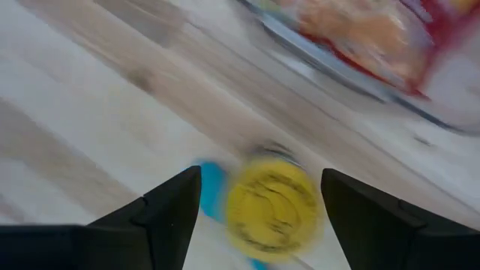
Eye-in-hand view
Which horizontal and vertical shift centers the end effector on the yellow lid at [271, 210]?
Right: 0.4 cm, down: 1.5 cm
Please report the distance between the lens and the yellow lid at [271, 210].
11.1 cm
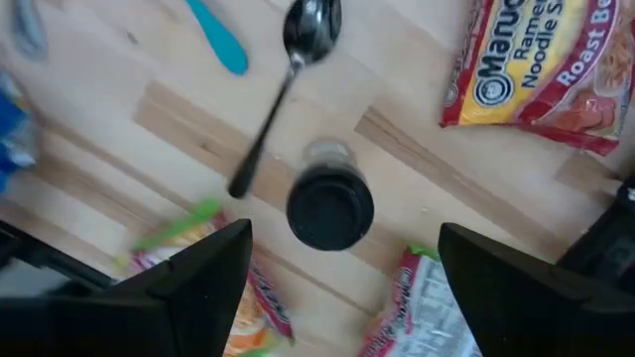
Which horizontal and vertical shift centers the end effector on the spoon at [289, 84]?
Left: 3.3 cm, up: 3.8 cm
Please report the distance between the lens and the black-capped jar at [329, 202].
15.8 cm
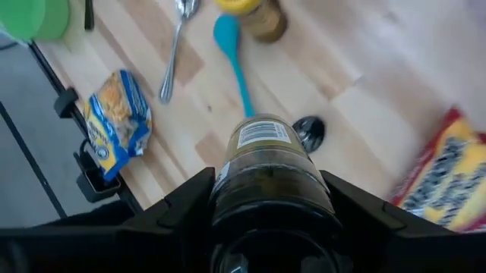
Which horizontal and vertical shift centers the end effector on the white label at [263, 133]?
Left: 0.2 cm, up: 1.9 cm
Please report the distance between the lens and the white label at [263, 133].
10.8 cm
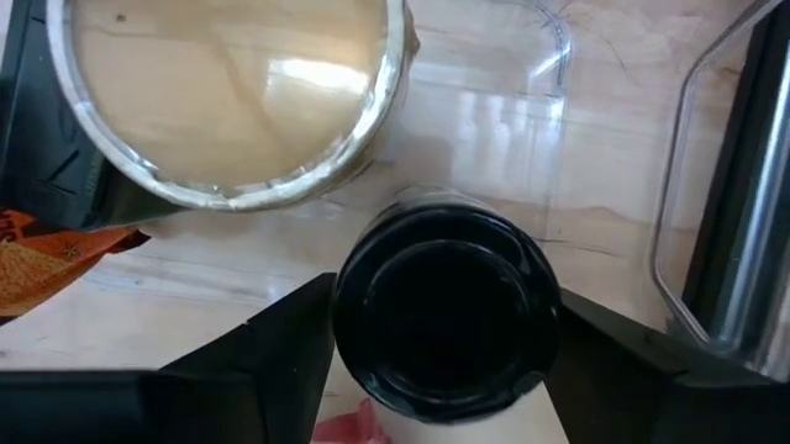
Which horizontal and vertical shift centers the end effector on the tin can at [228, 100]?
Left: 3.8 cm, up: 5.2 cm
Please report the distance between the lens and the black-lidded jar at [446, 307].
7.7 cm
